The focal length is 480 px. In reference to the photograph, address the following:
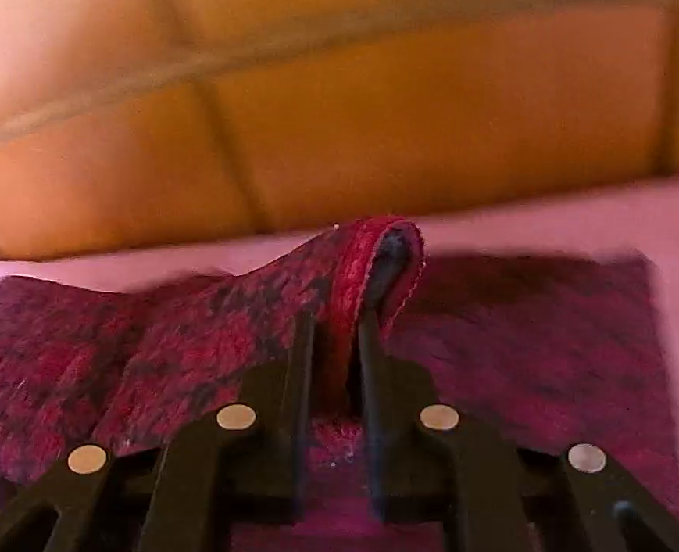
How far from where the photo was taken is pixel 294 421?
81 millimetres

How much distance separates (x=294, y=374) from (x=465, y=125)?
303 millimetres

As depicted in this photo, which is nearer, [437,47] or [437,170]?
[437,47]

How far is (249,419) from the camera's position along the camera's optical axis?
7.7cm

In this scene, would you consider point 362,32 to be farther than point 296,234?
No

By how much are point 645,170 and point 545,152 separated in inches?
4.14

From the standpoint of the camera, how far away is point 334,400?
0.349ft

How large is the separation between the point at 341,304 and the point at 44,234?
0.482 meters

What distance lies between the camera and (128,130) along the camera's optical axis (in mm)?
364

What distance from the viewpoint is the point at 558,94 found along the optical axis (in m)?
0.315

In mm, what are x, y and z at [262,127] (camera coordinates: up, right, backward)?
(115, -60, -357)

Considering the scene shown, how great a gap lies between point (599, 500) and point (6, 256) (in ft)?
2.058

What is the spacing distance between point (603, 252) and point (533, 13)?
0.563 feet

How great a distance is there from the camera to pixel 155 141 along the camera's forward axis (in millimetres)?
372

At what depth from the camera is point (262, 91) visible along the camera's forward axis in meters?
0.335

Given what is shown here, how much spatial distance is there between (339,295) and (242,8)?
0.862ft

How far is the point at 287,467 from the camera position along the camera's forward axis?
0.237 feet

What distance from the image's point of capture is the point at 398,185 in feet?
1.276

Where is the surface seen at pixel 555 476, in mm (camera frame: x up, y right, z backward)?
(-34, 35, -68)

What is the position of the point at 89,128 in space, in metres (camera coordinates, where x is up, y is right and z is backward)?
(0.123, -0.220, -0.364)

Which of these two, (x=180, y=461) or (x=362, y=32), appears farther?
(x=362, y=32)
